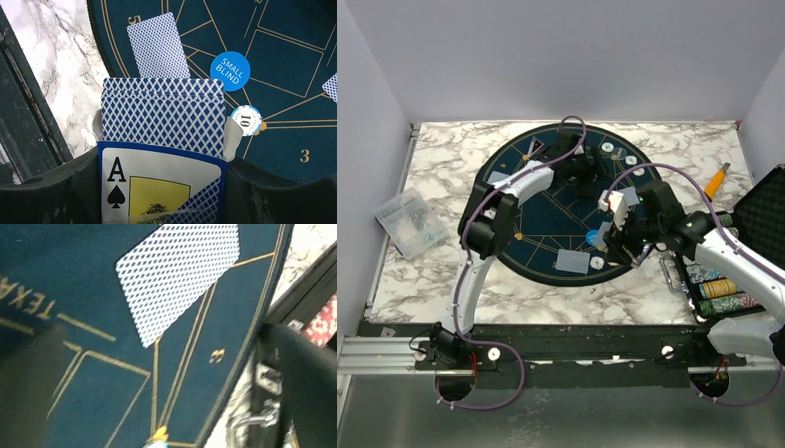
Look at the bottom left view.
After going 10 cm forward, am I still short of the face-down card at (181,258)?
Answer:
no
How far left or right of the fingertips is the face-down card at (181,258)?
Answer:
right 0.4 cm
